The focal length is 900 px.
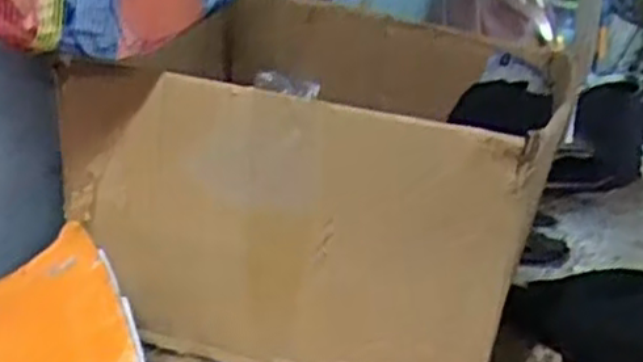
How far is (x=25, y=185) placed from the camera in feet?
2.604

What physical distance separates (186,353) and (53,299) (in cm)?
12.8

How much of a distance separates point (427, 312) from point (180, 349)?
0.213 metres

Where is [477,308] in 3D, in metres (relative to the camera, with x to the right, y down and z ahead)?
(0.115, 0.095, 0.665)

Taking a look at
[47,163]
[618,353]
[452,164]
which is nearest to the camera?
[452,164]

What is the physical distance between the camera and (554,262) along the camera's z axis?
99.5cm

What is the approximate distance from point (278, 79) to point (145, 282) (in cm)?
20.2

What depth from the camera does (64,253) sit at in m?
0.706

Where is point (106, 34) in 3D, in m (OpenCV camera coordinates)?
(-0.135, -0.092, 0.577)

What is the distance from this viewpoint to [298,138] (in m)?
0.632

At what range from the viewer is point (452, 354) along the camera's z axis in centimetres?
67.5

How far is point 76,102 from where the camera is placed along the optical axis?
2.224 ft

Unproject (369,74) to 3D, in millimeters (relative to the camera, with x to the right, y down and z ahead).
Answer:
(51, -113, 953)

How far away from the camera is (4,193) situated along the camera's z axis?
776mm

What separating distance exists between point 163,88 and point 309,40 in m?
0.278

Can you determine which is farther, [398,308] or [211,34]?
[211,34]

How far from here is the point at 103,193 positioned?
687 mm

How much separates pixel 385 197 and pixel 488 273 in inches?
3.84

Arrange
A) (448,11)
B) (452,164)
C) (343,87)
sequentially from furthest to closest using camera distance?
(448,11) > (343,87) > (452,164)

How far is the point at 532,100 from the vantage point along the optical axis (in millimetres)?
913

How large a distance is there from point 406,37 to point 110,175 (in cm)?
38.7

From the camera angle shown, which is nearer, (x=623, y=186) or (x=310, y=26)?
(x=310, y=26)

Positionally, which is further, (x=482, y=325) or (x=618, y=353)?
(x=618, y=353)
